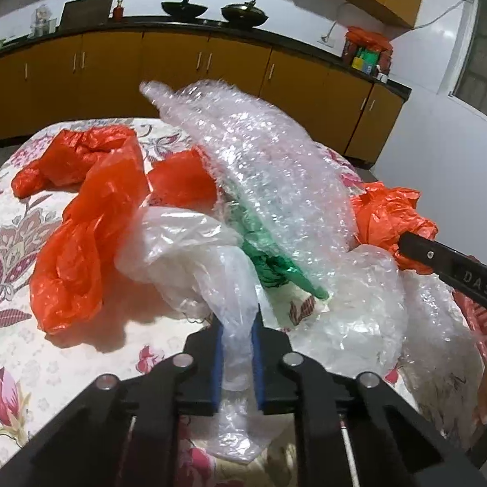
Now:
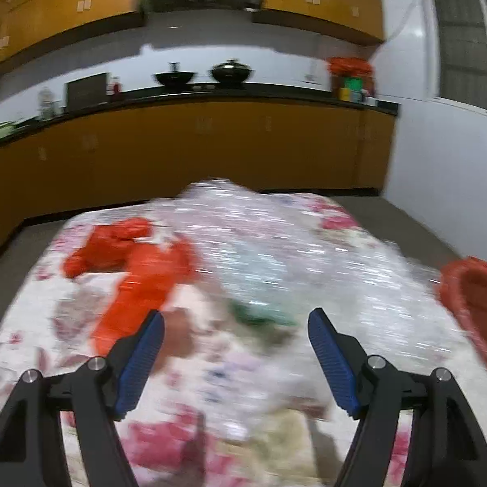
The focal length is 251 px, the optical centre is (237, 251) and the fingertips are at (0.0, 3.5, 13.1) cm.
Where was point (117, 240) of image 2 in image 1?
[85, 151]
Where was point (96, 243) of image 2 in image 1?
[57, 151]
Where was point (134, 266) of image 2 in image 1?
[92, 177]
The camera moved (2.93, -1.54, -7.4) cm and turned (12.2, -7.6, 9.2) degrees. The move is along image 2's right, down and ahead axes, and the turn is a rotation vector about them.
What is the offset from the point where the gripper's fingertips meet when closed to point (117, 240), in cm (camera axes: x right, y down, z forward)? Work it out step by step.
Same point in image 1: (85, 151)
Lens distortion: too large to triangulate
Depth ≈ 30.1 cm
Right of the camera ≈ -15.8 cm
Down from the camera ≈ -1.4 cm
From the fingertips = (right, down, depth) - fingertips = (-15.8, -1.4, 30.1) - (0.0, 3.5, 13.1) = (-15.8, -4.9, 17.0) cm
Between the fingers? no
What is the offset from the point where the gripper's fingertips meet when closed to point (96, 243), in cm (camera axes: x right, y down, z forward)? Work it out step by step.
Same point in image 1: (57, 151)
Lens distortion: too large to triangulate
Depth ≈ 28.6 cm
Right of the camera ≈ -18.2 cm
Down from the camera ≈ -1.1 cm
From the fingertips = (right, down, depth) - fingertips = (-18.2, -1.1, 28.6) - (0.0, 3.5, 13.1) = (-18.2, -4.6, 15.5) cm
Between the fingers? no
